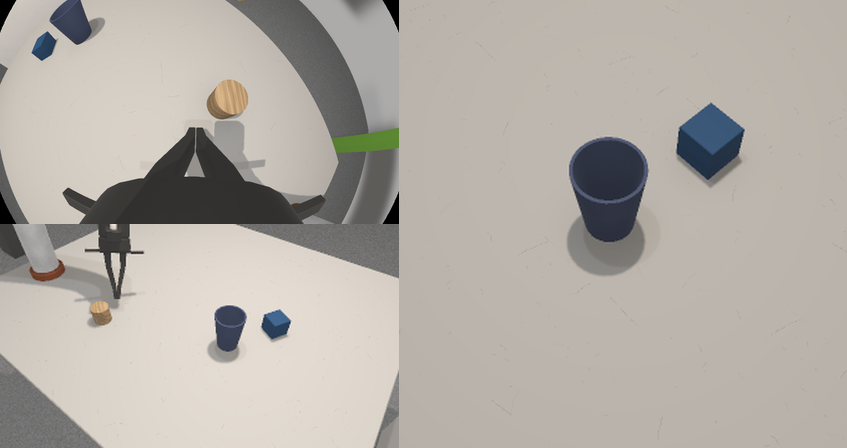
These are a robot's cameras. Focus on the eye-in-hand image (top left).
- 3D distance between the cup located at [80, 27] and the cylinder located at [227, 99]: 0.273 m
- 3D distance between the spot at [319, 94] and the spot at [179, 56]: 1.846 m
- the spot at [319, 94] distance from lens: 1.195 m
- estimated 3D distance, the spot at [263, 7] to the spot at [312, 157]: 2.088 m
- foreground pick, the spot at [179, 56] vs the spot at [119, 140]: the spot at [119, 140]
